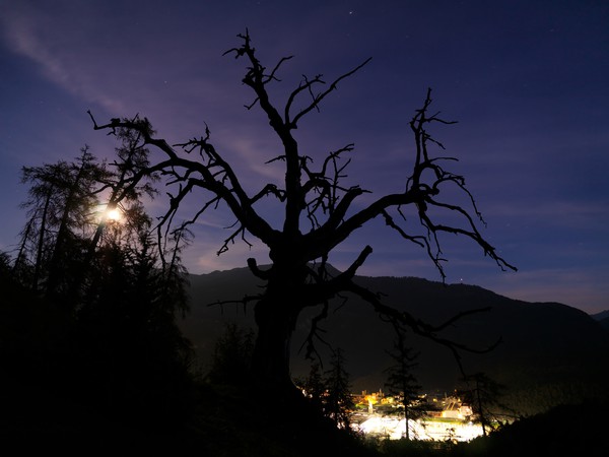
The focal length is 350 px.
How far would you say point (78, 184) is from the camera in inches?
804

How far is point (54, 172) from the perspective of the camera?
19.9 metres

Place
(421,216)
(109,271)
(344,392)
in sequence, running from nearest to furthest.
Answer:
(109,271)
(421,216)
(344,392)

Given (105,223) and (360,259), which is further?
(105,223)

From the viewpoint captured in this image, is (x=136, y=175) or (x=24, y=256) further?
(x=24, y=256)

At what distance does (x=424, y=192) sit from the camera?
7.58 metres

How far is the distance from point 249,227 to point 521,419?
632 cm

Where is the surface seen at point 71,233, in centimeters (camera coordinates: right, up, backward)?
(-1304, -26, -1958)

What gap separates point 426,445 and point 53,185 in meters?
25.0

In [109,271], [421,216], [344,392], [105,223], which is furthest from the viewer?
[344,392]

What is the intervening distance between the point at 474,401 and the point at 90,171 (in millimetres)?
43463

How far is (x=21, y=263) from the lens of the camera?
734 inches

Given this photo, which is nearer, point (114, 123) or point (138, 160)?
point (114, 123)

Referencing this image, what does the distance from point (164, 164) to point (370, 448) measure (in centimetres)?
759

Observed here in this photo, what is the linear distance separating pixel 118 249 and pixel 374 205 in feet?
16.5

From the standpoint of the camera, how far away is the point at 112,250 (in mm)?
5969

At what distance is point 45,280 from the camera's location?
62.1 feet

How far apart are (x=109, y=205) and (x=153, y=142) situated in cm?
160

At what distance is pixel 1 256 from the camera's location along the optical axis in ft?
50.2

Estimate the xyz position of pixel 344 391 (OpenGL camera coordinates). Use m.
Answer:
(4.73, -19.22, -41.25)

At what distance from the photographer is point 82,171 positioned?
66.9ft

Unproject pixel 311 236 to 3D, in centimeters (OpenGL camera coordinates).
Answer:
(14, -16, -749)

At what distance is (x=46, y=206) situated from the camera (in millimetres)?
19828
